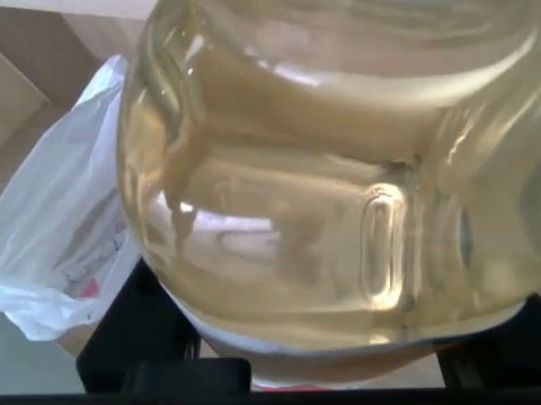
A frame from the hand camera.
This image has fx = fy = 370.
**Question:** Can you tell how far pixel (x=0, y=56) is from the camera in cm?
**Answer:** 68.2

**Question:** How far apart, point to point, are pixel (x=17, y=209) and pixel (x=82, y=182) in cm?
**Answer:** 9.2

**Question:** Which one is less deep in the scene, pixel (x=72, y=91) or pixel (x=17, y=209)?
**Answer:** pixel (x=17, y=209)

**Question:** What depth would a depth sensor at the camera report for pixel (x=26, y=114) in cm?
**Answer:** 75.3

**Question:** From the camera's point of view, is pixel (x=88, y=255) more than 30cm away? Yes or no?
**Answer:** yes

